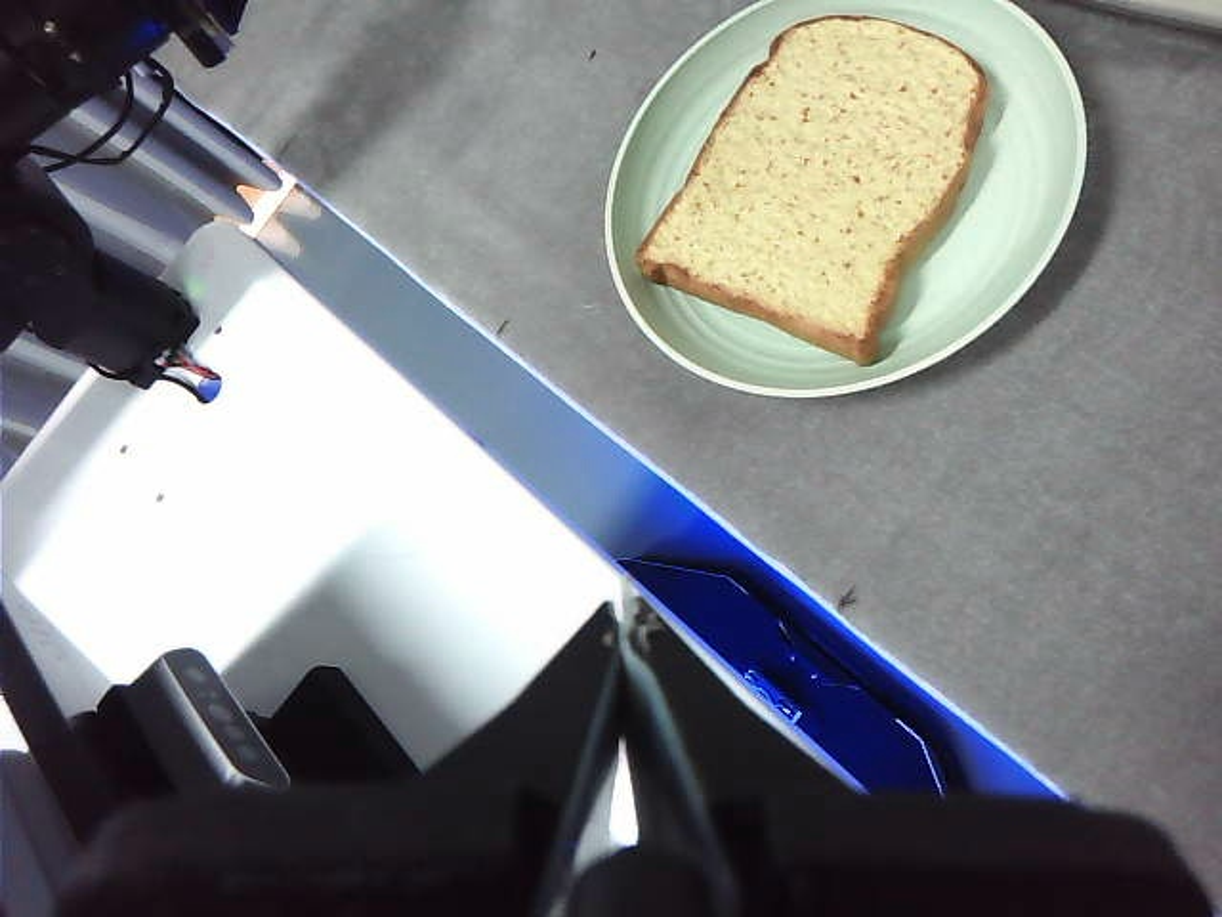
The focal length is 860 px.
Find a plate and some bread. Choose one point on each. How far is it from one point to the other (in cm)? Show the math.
Plate: pixel (1041, 218), depth: about 33.0 cm
Bread: pixel (821, 182), depth: about 36.0 cm
Gap across the image: about 8.0 cm
Depth gap = 36.0 - 33.0 = 3.0 cm
Total distance = sqrt(gap across the image^2 + depth gap^2) = sqrt(8.0^2 + 3.0^2) = 8.5 cm
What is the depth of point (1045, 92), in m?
0.340
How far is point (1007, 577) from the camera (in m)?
0.314
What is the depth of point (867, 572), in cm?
33.4
